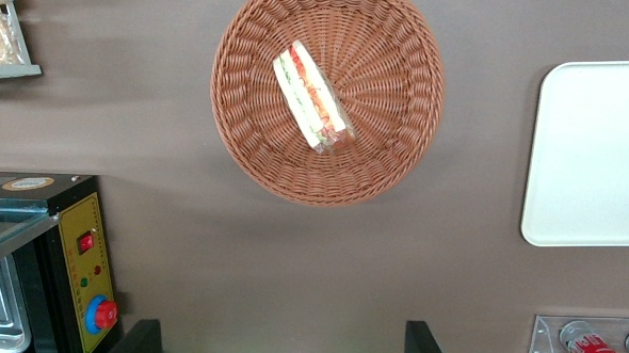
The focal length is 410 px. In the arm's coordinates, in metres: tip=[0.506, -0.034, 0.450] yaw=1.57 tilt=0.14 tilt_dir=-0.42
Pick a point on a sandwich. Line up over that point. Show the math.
Sandwich: at (311, 99)
Spot straight below the gripper: (324, 139)
Gap right in the picture ≈ -0.011 m
Gap up in the picture ≈ 0.064 m
Picture right, in the arm's axes = (cos(yaw), sin(yaw)) = (cos(1.57), sin(1.57)) = (0.001, 1.000)
Picture up, in the arm's axes = (-sin(yaw), cos(yaw)) = (-1.000, 0.001)
Move = gap right × picture right + gap up × picture up = -0.011 × (0.001, 1.000) + 0.064 × (-1.000, 0.001) = (-0.064, -0.011) m
Target = tip + move = (0.506, -0.034) + (-0.064, -0.011) = (0.442, -0.045) m
Length of the move = √((-0.064)² + (-0.011)²) = 0.065 m
Lined up before the move (within 0.02 m)? 0.065 ≥ 0.02, so no
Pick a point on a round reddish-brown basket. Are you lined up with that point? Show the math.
Round reddish-brown basket: at (400, 145)
Spot straight below the gripper: (324, 139)
Gap right in the picture ≈ 0.104 m
Gap up in the picture ≈ -0.003 m
Picture right, in the arm's axes = (cos(yaw), sin(yaw)) = (cos(1.57), sin(1.57)) = (0.001, 1.000)
Picture up, in the arm's axes = (-sin(yaw), cos(yaw)) = (-1.000, 0.001)
Move = gap right × picture right + gap up × picture up = 0.104 × (0.001, 1.000) + (-0.003) × (-1.000, 0.001) = (0.003, 0.104) m
Target = tip + move = (0.506, -0.034) + (0.003, 0.104) = (0.509, 0.070) m
Length of the move = √(0.003² + 0.104²) = 0.104 m
Lined up (within 0.02 m)? 0.104 ≥ 0.02, so no
